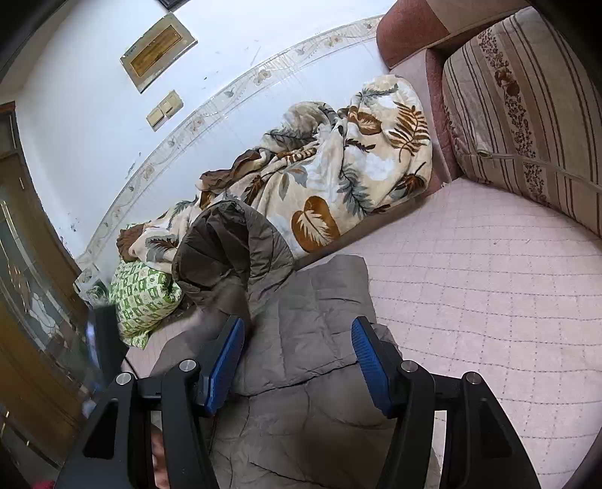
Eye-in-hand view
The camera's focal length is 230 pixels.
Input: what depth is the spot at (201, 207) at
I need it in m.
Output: 0.668 m
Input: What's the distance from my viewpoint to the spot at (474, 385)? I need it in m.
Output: 0.051 m
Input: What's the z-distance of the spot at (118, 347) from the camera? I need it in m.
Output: 0.136 m
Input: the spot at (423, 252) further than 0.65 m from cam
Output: no
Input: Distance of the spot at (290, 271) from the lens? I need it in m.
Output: 0.485 m
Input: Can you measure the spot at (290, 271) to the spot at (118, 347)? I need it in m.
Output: 0.376 m
